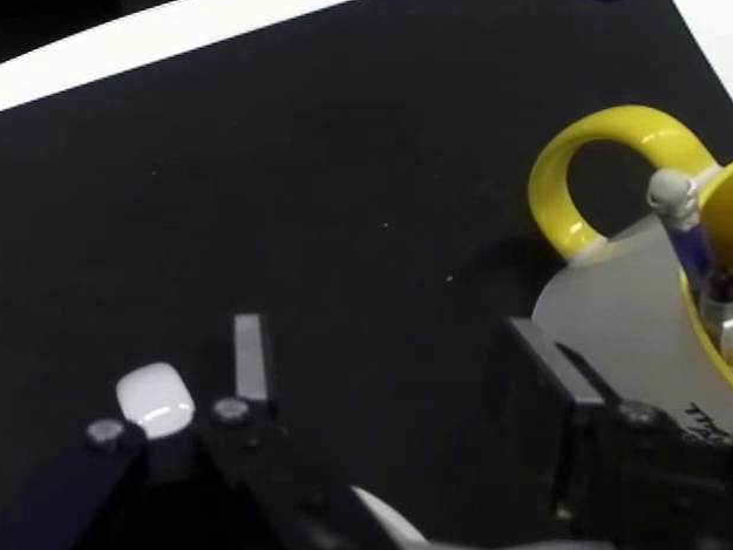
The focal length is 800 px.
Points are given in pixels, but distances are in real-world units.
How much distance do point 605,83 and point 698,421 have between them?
16.5 cm

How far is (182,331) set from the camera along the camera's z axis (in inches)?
11.27

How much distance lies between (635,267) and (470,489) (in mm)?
97

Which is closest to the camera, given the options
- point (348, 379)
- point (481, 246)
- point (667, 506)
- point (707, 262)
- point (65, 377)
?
point (667, 506)

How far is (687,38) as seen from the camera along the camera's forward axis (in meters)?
0.370

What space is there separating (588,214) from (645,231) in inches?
2.93

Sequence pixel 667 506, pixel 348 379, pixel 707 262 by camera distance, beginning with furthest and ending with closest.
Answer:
pixel 348 379
pixel 707 262
pixel 667 506

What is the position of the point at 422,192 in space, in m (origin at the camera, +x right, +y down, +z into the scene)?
(0.021, -0.032, 0.323)

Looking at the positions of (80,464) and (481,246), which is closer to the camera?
(80,464)

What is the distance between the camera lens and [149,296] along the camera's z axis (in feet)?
0.942

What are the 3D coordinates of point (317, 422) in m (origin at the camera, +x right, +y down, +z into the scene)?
(-0.018, 0.053, 0.289)

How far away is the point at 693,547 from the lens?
96 mm

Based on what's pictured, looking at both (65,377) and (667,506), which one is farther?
(65,377)

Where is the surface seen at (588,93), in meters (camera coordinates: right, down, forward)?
(0.089, -0.075, 0.352)

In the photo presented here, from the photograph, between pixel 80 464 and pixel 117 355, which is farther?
pixel 117 355

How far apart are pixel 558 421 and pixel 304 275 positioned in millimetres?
176

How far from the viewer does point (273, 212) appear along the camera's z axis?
307 millimetres

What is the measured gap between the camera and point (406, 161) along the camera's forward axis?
12.83 inches

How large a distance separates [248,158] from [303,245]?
41 mm

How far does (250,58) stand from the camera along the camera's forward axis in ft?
1.062

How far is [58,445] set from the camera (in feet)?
0.871

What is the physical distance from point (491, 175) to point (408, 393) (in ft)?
0.312

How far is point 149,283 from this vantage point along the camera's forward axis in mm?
289
